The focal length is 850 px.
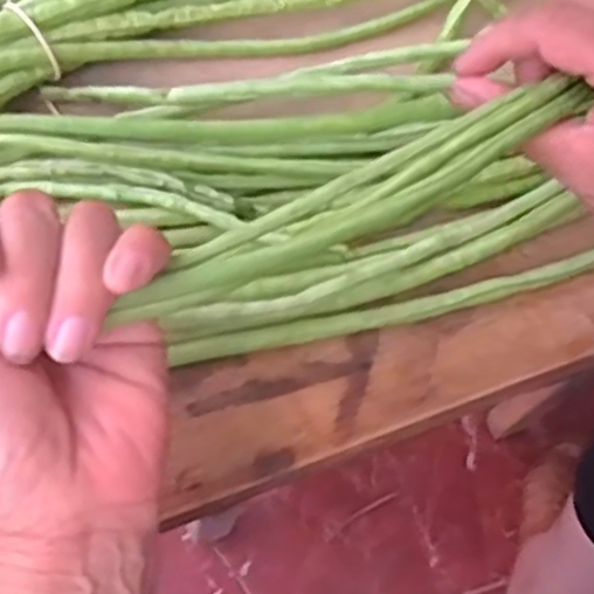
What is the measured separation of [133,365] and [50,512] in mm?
53

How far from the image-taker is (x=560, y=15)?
30.1 cm

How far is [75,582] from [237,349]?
0.14 metres

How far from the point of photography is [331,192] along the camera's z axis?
296mm

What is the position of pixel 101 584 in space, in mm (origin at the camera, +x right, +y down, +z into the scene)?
(-57, 83, 255)

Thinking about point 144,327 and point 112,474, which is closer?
point 112,474

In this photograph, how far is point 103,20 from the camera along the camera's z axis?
0.41 m

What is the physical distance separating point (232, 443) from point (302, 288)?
7.2 cm

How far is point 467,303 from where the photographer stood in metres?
0.40

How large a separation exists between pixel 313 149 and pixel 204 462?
0.504 ft

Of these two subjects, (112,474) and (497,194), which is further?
(497,194)

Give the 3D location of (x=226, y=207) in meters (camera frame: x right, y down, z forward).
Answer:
(-0.033, -0.041, 0.390)

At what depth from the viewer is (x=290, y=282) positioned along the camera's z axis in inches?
14.72

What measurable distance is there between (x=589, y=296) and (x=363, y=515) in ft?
1.59

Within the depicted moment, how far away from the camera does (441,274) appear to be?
1.299 ft

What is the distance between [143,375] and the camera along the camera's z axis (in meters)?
0.28

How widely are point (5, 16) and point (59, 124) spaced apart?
0.199 feet

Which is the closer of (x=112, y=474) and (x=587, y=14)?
(x=112, y=474)

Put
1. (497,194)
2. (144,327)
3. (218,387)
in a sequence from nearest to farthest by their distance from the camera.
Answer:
(144,327), (218,387), (497,194)

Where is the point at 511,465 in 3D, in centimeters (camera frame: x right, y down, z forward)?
(20.9, 16.3, 87.2)

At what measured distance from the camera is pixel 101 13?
410 mm

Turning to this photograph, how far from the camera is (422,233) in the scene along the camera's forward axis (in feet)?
1.34

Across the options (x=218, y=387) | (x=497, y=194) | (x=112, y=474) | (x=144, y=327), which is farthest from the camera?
(x=497, y=194)
